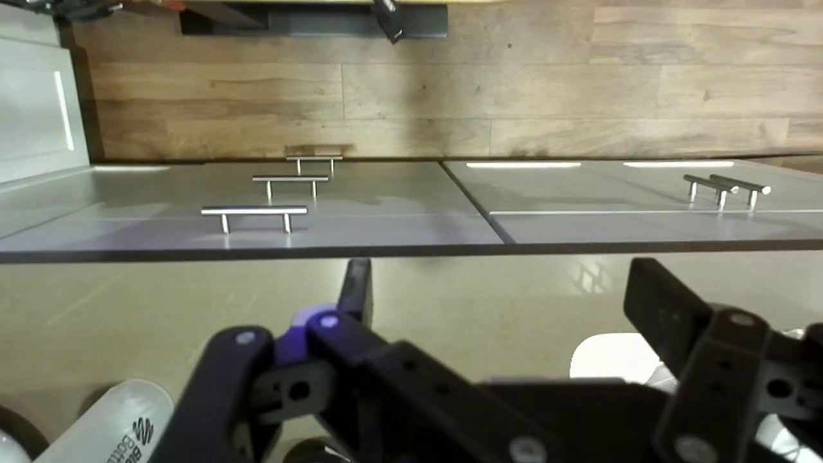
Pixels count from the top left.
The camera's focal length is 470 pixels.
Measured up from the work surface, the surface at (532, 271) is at 0 millimetres.
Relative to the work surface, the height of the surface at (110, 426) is 73 millimetres.
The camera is 465 millimetres above the work surface.
